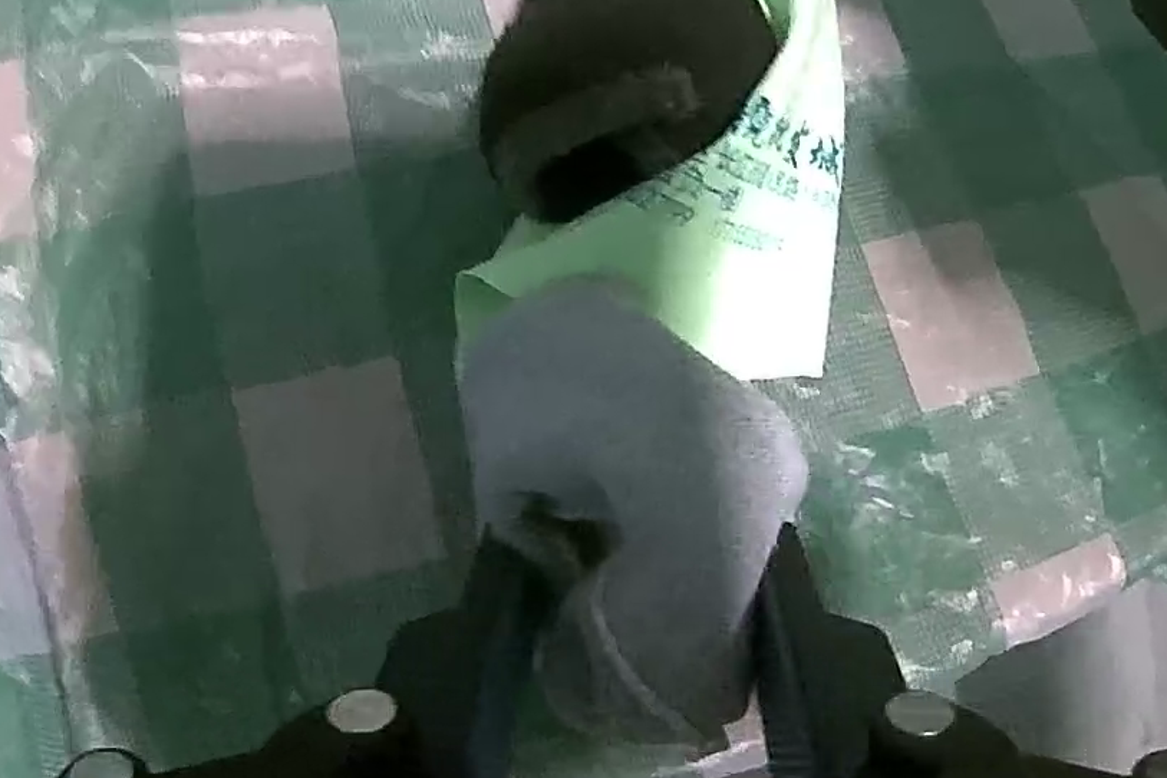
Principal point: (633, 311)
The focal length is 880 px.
Input: What is the position of the grey sock in inches, measured from the camera along the axes x forward, y left, z up?
Output: (4.0, 0.0, -0.7)
